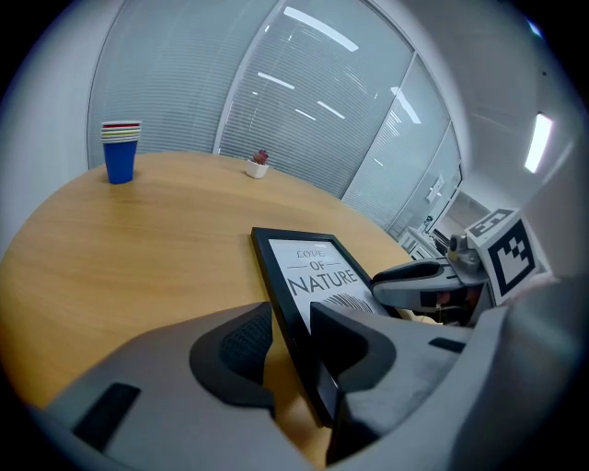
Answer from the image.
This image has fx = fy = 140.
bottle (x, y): no bottle visible
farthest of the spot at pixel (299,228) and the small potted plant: the small potted plant
